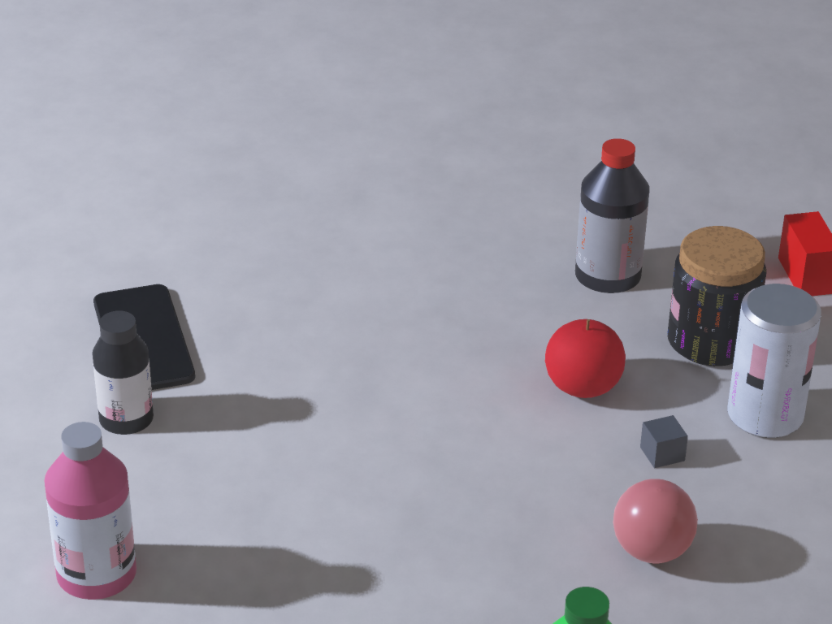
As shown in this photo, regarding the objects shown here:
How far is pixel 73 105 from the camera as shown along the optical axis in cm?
221.8

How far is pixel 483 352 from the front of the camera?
1898mm

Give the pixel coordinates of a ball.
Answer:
[655,521]

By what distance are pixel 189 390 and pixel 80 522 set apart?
27.5 centimetres

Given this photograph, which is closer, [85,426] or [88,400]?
[85,426]

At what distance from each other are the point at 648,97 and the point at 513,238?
0.30 meters

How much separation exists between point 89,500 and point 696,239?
1.968ft

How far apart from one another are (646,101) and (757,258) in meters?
0.44

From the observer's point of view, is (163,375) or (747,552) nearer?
(747,552)

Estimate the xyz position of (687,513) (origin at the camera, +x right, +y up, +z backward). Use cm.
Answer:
(21.3, -15.8, -165.5)

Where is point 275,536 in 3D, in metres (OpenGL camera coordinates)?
(-0.114, -0.181, -1.706)

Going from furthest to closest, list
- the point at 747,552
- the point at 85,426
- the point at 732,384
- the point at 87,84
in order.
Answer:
the point at 87,84 > the point at 732,384 > the point at 747,552 > the point at 85,426

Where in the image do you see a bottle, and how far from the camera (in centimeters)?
(90, 516), 159.4 centimeters

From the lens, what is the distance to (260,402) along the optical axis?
1839 millimetres

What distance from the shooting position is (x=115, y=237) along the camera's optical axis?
2.03 meters

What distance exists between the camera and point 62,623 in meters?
1.63

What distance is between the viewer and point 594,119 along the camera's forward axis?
2211 millimetres

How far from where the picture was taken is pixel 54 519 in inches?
63.33

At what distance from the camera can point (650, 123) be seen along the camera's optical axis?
220.6 centimetres
